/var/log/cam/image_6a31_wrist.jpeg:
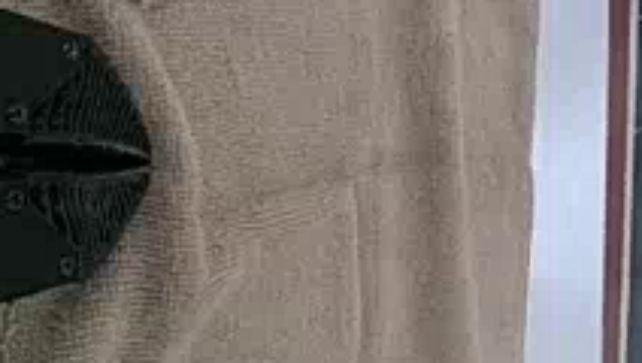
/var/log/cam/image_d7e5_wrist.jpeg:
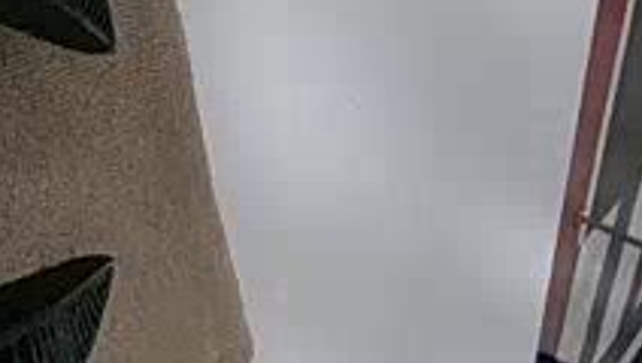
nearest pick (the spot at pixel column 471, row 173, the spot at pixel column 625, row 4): the spot at pixel column 471, row 173
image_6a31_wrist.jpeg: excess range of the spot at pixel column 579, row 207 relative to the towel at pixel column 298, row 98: 7.1 inches
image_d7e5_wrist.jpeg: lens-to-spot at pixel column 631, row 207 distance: 172.8 inches
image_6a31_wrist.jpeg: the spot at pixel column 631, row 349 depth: 117.3 inches
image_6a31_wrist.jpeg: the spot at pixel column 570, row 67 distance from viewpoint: 15.9 inches
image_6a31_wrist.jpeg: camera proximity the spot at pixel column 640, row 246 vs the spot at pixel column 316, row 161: the spot at pixel column 316, row 161
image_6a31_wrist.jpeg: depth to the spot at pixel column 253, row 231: 9.6 inches
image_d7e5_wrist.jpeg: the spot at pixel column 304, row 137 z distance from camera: 12.6 inches
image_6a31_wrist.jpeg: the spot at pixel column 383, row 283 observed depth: 11.9 inches
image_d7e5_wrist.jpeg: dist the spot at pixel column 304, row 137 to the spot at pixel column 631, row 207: 180.9 inches
